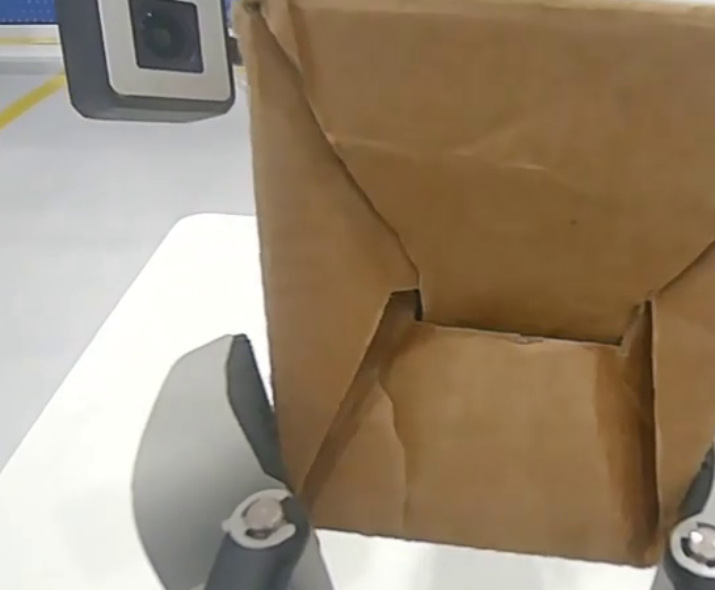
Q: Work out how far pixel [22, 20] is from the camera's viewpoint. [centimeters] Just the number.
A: 330.8
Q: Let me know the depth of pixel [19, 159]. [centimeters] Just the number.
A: 239.5
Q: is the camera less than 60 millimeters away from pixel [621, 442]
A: no
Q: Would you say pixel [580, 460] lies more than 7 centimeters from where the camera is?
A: yes
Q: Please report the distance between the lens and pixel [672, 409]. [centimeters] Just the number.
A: 8.7
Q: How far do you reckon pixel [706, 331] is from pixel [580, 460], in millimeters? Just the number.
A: 30
